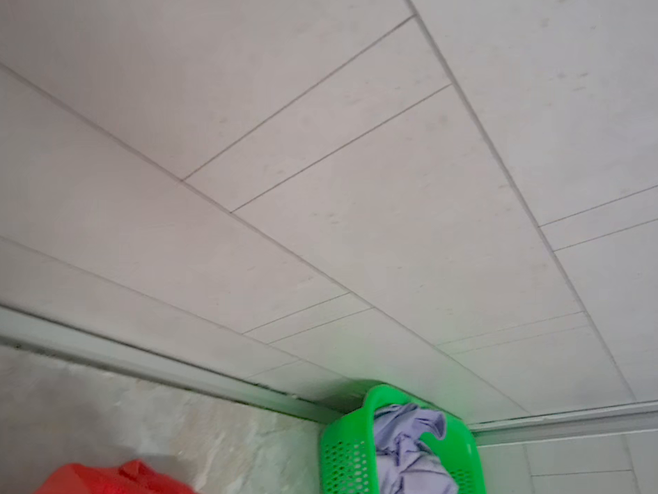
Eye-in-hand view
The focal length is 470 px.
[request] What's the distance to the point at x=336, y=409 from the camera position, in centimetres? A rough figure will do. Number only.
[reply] 64
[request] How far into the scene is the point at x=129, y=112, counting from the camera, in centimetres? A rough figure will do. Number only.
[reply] 21
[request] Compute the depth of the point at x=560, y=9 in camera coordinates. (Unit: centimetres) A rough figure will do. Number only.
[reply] 19
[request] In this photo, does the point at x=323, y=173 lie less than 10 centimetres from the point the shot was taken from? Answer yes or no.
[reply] no
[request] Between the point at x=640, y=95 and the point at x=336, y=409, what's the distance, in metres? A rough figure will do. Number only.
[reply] 0.50
